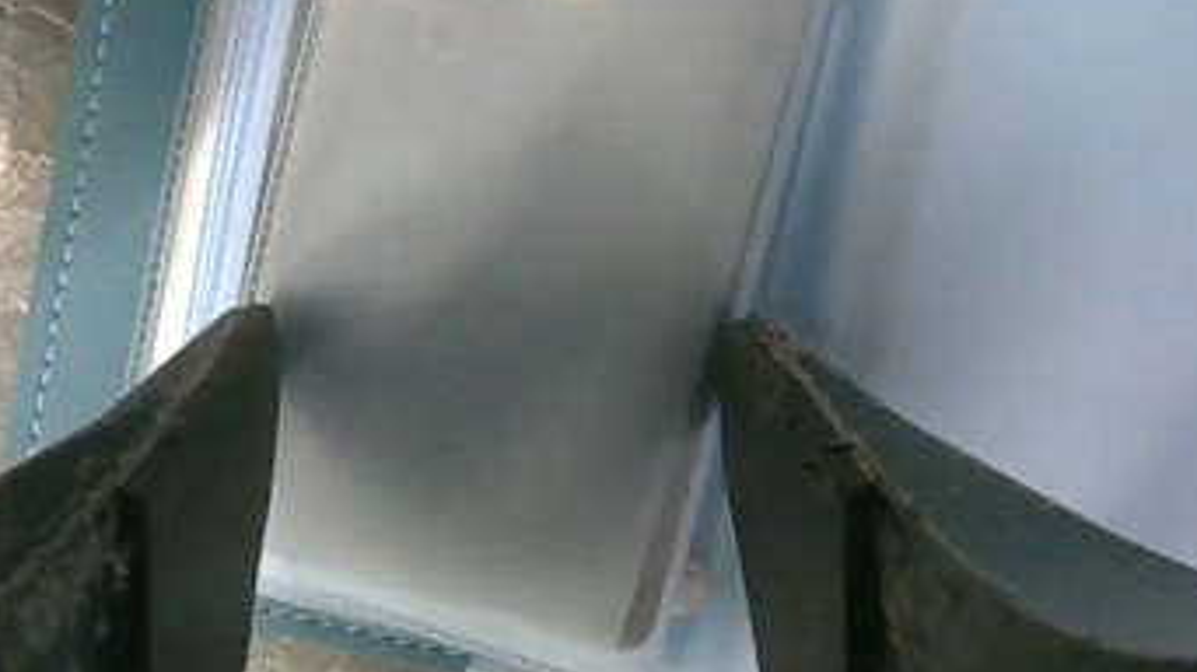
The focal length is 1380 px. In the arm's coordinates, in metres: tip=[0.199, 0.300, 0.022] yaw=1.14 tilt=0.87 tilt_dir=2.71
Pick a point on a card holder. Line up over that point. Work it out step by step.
Card holder: at (509, 64)
Going straight down, the gripper lands at: (496, 345)
Offset right in the image ≈ 0.001 m
Offset up in the image ≈ 0.030 m
Image right, in the arm's axes = (cos(yaw), sin(yaw)) = (cos(1.14), sin(1.14)) = (0.418, 0.909)
Image up, in the arm's axes = (-sin(yaw), cos(yaw)) = (-0.909, 0.418)
Move = offset right · image right + offset up · image up = 0.001 · (0.418, 0.909) + 0.030 · (-0.909, 0.418) = (-0.027, 0.013) m
New position = tip + move = (0.199, 0.300) + (-0.027, 0.013) = (0.172, 0.313) m
Length of the move = √((-0.027)² + 0.013²) = 0.030 m
Lined up before the move (within 0.02 m)? 0.030 ≥ 0.02, so no
